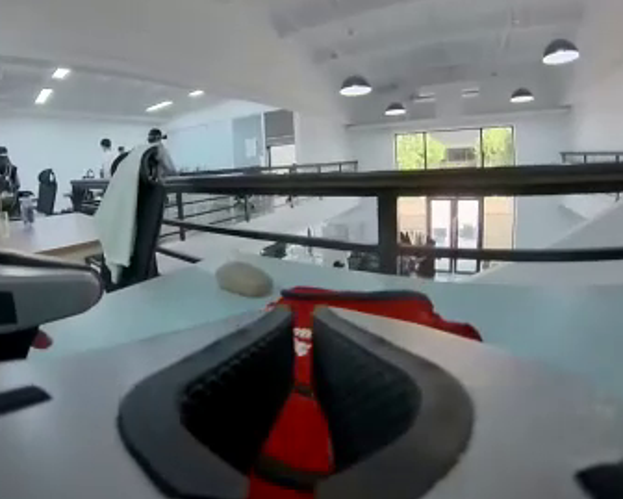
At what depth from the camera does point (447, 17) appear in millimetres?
3456

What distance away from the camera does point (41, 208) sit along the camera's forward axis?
231.8cm

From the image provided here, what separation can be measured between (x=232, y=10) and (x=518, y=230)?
25.915 ft

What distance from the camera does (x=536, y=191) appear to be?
595 mm

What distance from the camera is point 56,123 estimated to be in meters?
4.894

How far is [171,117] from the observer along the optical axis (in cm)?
656.5

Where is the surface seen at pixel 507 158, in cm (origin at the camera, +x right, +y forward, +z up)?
(517.1, 627.0, 209.6)

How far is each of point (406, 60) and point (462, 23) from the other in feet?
5.208

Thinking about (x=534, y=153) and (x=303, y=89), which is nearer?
(x=303, y=89)

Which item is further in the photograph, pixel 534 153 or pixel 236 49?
pixel 534 153

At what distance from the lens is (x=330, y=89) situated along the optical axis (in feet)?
19.737

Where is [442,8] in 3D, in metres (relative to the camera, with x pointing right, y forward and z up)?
(2.248, 3.243, 3.767)

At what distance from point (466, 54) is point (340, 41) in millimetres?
2711

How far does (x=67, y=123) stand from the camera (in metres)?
5.100

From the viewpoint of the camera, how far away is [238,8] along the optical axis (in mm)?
3171

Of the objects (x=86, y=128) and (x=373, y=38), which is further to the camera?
(x=86, y=128)

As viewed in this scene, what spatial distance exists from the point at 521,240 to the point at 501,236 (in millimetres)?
569
